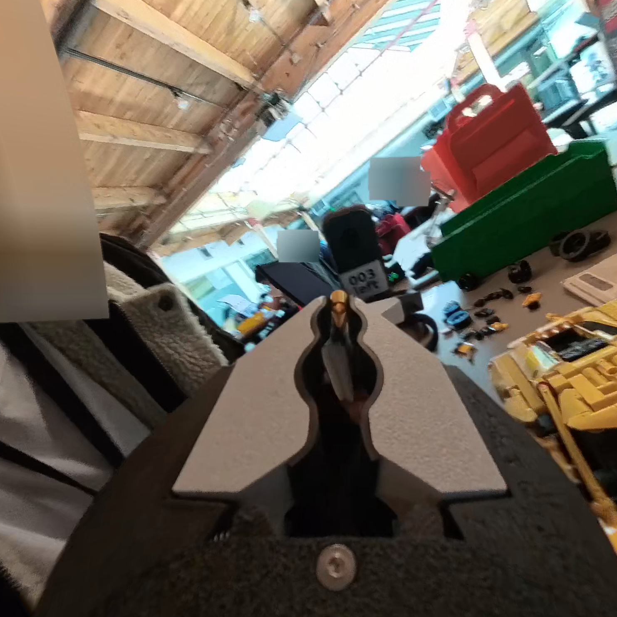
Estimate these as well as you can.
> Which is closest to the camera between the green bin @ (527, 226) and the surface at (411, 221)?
Going with the green bin @ (527, 226).
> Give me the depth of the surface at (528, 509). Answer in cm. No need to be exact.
Estimated at 5 cm.
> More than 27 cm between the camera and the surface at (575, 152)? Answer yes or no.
Yes
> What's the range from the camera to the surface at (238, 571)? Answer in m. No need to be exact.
Looks like 0.05 m.
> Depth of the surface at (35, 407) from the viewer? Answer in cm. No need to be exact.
The depth is 28 cm.
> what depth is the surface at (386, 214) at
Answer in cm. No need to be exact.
420 cm from the camera.
